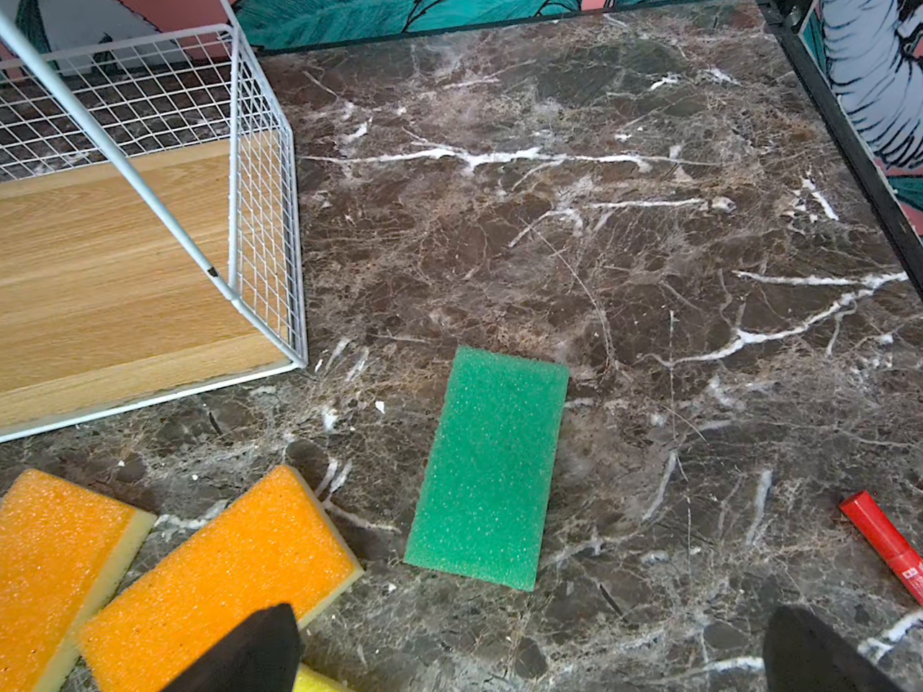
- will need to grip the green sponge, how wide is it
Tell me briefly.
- A gripper closing on the green sponge needs an opening of about 0.07 m.
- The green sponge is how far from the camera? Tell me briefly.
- Measured from the camera, the green sponge is 0.26 m away.
